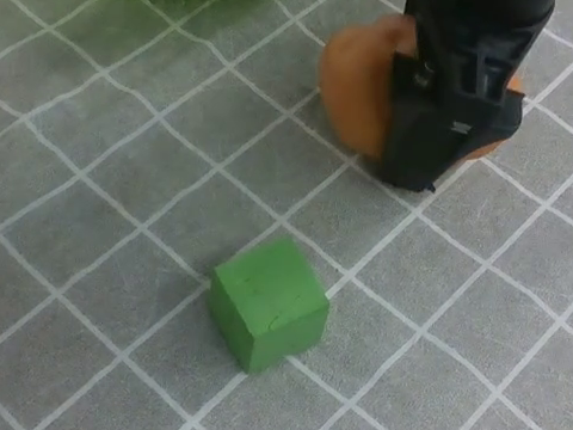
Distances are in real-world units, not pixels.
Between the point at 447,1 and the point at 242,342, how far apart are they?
0.497ft

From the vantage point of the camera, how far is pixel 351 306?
45.3cm

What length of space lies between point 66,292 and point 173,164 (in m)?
0.080

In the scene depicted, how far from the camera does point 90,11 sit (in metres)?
0.525

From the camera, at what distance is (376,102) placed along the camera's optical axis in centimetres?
45.9

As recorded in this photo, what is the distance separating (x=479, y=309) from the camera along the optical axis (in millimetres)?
459

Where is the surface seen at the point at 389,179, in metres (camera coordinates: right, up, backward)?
(0.045, 0.015, -0.473)

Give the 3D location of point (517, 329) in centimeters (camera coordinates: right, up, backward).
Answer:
(9.6, -4.8, -45.6)

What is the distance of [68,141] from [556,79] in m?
0.241

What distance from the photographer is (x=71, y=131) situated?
0.486 metres

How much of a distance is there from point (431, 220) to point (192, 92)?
0.416ft

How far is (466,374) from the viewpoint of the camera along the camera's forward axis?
17.36 inches

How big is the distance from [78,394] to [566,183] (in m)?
0.241

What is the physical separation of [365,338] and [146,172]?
0.404 ft

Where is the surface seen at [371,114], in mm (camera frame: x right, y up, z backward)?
(36, 43, -461)

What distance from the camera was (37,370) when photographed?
1.385 feet

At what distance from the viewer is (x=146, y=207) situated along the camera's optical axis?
46.9cm

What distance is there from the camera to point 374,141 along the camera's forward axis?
18.45 inches
